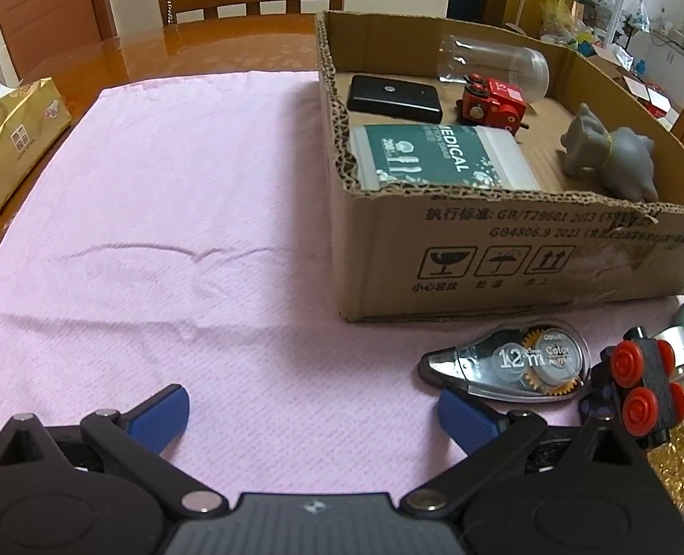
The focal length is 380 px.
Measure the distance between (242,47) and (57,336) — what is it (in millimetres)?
367

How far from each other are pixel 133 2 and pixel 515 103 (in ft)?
7.053

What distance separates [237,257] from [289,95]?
177mm

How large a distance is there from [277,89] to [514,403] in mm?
290

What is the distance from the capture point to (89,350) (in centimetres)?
14.9

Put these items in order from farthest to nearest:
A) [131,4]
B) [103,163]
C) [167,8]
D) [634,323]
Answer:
[131,4] → [167,8] → [103,163] → [634,323]

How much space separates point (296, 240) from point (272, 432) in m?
0.097

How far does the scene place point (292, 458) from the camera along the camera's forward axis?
132mm

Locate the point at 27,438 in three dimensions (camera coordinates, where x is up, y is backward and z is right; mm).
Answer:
(-39, -64, -77)

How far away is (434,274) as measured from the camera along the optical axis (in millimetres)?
142

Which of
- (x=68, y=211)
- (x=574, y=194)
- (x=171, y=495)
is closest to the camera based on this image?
(x=171, y=495)

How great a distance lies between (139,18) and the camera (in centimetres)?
148.9

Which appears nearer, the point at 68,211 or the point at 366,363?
the point at 366,363

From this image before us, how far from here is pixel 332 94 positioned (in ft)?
0.494

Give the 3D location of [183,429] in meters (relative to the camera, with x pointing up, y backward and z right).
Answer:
(-0.058, -0.130, -0.060)

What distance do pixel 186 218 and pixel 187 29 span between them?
41.8 centimetres

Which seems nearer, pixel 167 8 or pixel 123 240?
pixel 123 240

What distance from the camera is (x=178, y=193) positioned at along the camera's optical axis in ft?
0.699

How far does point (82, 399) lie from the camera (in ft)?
0.442

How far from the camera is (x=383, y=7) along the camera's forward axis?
1608 millimetres

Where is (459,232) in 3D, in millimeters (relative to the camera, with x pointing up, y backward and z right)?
(15, -124, 39)

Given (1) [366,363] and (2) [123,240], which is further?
(2) [123,240]

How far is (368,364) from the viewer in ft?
0.516
